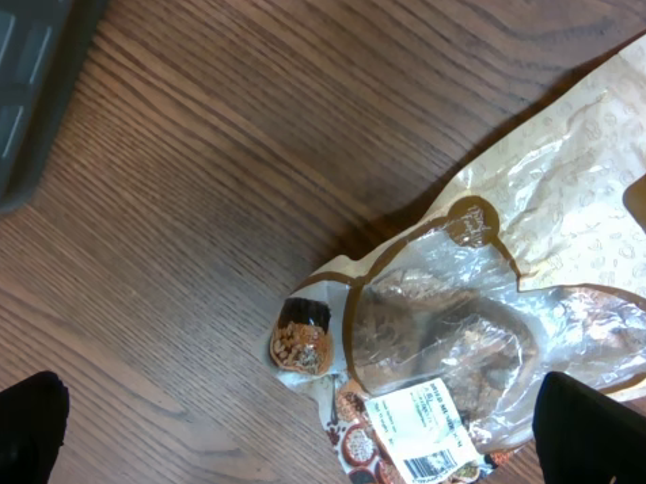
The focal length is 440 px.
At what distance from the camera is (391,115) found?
0.688ft

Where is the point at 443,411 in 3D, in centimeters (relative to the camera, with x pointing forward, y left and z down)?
(21.0, -5.6, 8.0)

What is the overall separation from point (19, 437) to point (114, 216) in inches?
7.25

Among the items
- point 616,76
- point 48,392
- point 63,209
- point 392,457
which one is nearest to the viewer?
point 48,392

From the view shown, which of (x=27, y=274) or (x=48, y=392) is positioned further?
(x=27, y=274)

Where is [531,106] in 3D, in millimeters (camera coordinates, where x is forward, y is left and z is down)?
(201, -92, -60)

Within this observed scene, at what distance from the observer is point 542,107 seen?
200 millimetres

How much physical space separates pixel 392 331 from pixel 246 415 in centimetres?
11.1

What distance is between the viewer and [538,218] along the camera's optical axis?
7.38 inches

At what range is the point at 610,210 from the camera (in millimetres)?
178

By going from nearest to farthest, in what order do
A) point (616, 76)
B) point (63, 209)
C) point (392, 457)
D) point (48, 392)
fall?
point (48, 392)
point (616, 76)
point (392, 457)
point (63, 209)

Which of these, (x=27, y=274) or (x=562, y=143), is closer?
(x=562, y=143)

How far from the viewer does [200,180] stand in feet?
0.75

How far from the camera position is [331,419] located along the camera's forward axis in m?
0.22

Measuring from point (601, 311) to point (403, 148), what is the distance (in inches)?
4.31

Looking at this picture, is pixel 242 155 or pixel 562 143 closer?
pixel 562 143

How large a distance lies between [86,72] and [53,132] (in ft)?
0.12

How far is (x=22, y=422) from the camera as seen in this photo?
0.245ft

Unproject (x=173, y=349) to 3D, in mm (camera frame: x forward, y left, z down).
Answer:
(252, 88, 63)

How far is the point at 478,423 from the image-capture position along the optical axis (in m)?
0.21

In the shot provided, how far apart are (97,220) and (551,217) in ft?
0.75

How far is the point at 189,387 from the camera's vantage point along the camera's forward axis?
0.840 feet

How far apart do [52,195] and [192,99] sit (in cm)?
10.3
